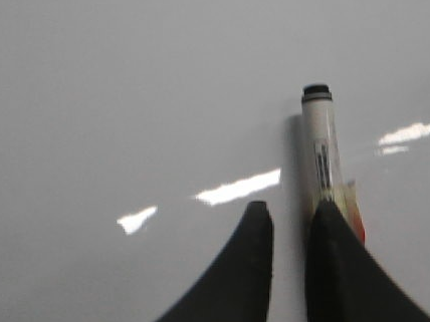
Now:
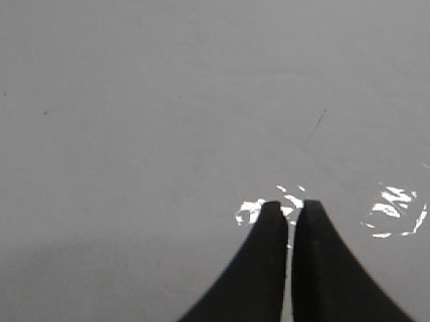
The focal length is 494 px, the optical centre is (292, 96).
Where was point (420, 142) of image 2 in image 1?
out of view
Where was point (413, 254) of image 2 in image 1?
out of view
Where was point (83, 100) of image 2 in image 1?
out of view
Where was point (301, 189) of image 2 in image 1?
out of view
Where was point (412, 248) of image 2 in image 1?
out of view
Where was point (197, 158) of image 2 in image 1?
out of view
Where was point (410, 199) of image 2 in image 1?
out of view
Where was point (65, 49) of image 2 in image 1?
out of view
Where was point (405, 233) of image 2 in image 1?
out of view
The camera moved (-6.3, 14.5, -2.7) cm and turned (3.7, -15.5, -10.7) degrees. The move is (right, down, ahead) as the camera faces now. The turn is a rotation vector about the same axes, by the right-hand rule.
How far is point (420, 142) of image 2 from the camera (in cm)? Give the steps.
Match in image 1: out of view, so can't triangulate
Depth ≈ 22.3 cm
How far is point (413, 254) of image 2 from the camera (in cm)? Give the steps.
Match in image 1: out of view, so can't triangulate
Depth ≈ 21.0 cm
